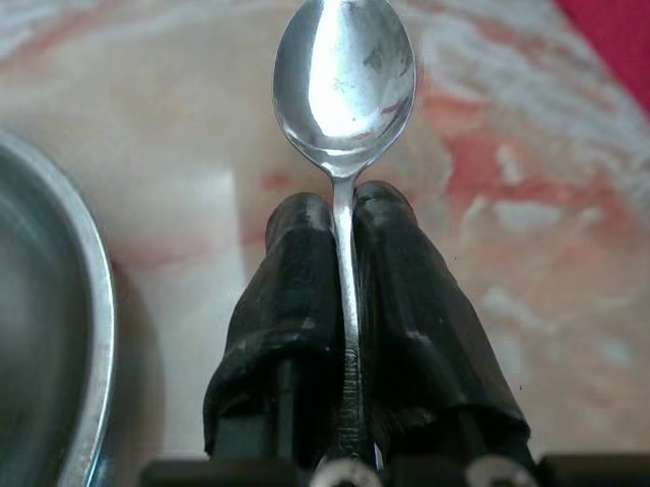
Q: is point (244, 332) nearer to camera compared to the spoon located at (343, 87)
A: Yep
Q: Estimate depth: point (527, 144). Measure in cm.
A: 21 cm
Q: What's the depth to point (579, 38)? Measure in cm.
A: 28 cm
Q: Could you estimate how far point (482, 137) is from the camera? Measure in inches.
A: 8 in
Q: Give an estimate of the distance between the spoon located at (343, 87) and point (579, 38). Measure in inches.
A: 10 in
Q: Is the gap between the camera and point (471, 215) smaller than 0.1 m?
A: Nope
